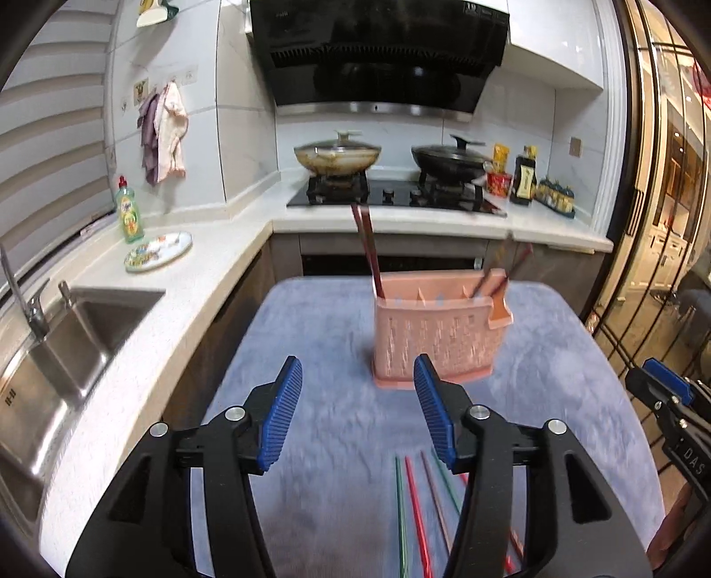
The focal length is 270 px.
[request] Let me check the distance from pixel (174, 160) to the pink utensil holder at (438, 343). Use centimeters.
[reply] Approximately 84.9 cm.
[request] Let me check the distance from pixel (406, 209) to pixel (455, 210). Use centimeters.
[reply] Approximately 17.3 cm.
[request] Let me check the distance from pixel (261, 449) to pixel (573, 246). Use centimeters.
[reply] Approximately 111.1 cm.
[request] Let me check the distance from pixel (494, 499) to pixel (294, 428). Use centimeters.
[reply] Approximately 32.2 cm.
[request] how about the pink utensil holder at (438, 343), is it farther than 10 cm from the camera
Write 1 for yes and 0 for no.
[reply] 1
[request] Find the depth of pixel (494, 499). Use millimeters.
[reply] Depth: 41 mm.
